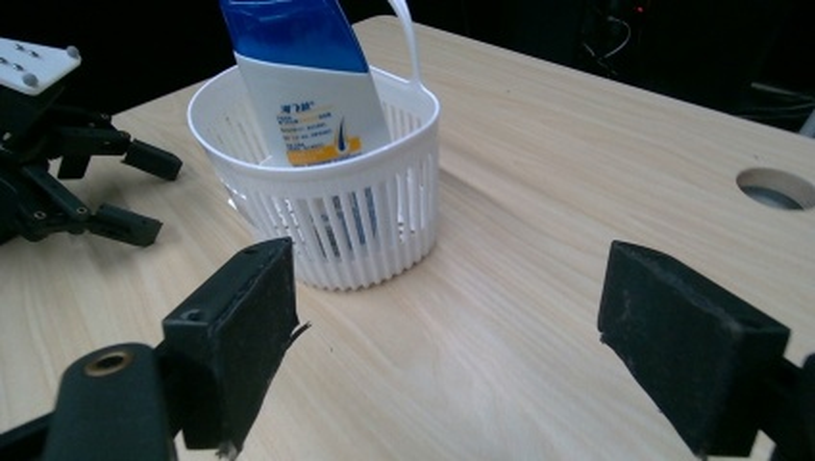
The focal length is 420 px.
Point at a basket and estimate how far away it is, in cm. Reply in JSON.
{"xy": [352, 206], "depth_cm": 21.4}
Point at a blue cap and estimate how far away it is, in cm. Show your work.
Position in the image: (293, 33)
Endpoints: (231, 36), (354, 36)
Size in pixels = 354 - 231 = 123 px
True size ≈ 4.9 cm
Distance = focal length * true size / size in pixels = 420 * 4.9 / 123 = 16.7 cm
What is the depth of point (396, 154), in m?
0.203
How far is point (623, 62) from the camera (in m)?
1.504
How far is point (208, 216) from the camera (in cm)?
33.2
